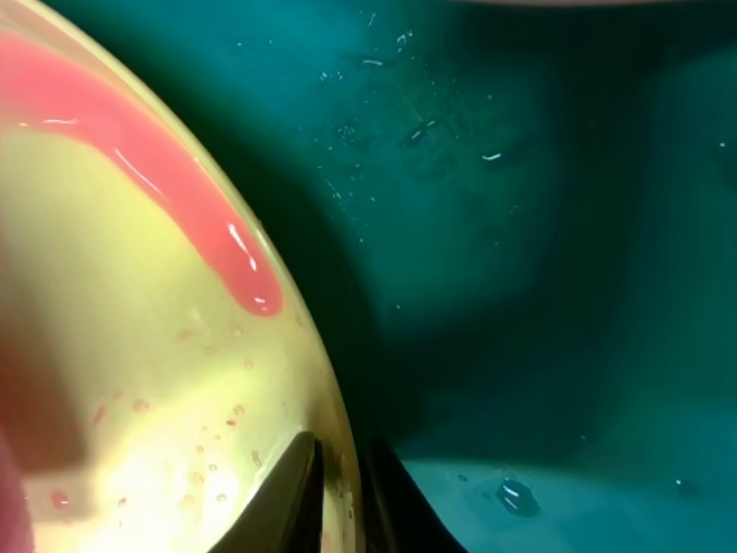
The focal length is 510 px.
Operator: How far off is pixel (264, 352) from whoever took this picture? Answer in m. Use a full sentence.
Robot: Measured from the camera, pixel (264, 352) is 0.094 m away.
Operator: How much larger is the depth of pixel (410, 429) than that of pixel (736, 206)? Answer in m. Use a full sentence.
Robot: How much farther pixel (410, 429) is than pixel (736, 206) from the camera: 0.027 m.
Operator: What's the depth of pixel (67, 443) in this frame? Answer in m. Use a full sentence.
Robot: The camera depth at pixel (67, 443) is 0.112 m.
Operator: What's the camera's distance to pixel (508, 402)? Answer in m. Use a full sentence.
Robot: Seen from the camera, pixel (508, 402) lies at a depth of 0.089 m.
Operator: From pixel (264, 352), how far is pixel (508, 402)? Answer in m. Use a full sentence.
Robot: Measured point to point, pixel (264, 352) and pixel (508, 402) are 0.045 m apart.
